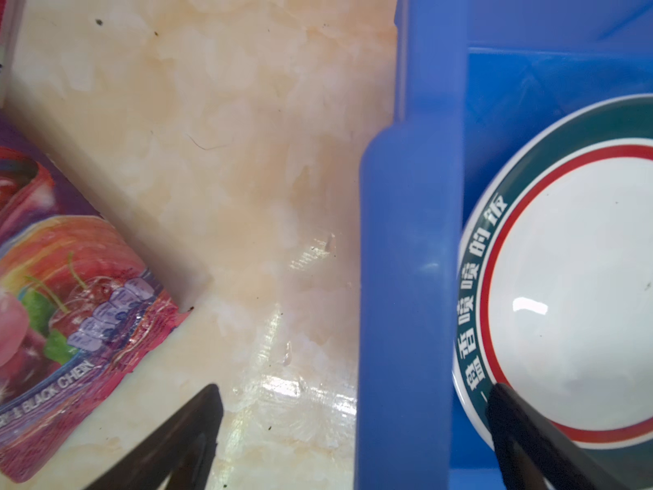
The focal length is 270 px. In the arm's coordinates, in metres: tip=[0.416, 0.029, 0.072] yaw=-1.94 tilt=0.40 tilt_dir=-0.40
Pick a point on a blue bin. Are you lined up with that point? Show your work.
Blue bin: pixel (407, 213)
Going straight down, the gripper lands at: (352, 328)
Offset right in the picture ≈ 0.010 m
Offset up in the picture ≈ 0.058 m
Picture right, in the arm's axes = (cos(yaw), sin(yaw)) = (cos(-1.94), sin(-1.94)) = (-0.361, -0.933)
Picture up, in the arm's axes = (-sin(yaw), cos(yaw)) = (0.933, -0.361)
Move = offset right * picture right + offset up * picture up = 0.010 * (-0.361, -0.933) + 0.058 * (0.933, -0.361) = (0.051, -0.030) m
Goal = tip + move = (0.416, 0.029) + (0.051, -0.030) = (0.467, -0.001) m
Distance to move = sqrt(0.051^2 + (-0.030)^2) = 0.059 m
Lined up (within 0.02 m)? 0.059 >= 0.02, so no
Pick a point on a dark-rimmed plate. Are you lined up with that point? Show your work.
Dark-rimmed plate: pixel (605, 297)
Going straight down, the gripper lands at: (352, 328)
Offset right in the picture ≈ 0.126 m
Offset up in the picture ≈ 0.021 m
Picture right, in the arm's axes = (cos(yaw), sin(yaw)) = (cos(-1.94), sin(-1.94)) = (-0.361, -0.933)
Picture up, in the arm's axes = (-sin(yaw), cos(yaw)) = (0.933, -0.361)
Move = offset right * picture right + offset up * picture up = 0.126 * (-0.361, -0.933) + 0.021 * (0.933, -0.361) = (-0.026, -0.125) m
Goal = tip + move = (0.416, 0.029) + (-0.026, -0.125) = (0.390, -0.096) m
Distance to move = sqrt((-0.026)^2 + (-0.125)^2) = 0.128 m
Lined up (within 0.02 m)? 0.128 >= 0.02, so no
